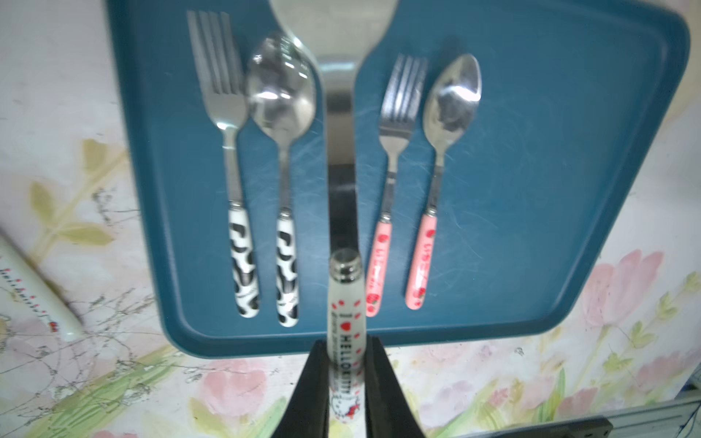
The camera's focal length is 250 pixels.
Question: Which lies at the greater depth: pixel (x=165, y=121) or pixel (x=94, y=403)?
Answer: pixel (x=94, y=403)

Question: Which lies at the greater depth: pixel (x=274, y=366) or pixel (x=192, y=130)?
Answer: pixel (x=274, y=366)

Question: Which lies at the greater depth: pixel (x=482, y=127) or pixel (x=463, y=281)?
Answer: pixel (x=463, y=281)

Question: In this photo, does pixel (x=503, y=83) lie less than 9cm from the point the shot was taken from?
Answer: No

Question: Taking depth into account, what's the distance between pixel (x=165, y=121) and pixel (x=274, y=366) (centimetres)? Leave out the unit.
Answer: 20.8

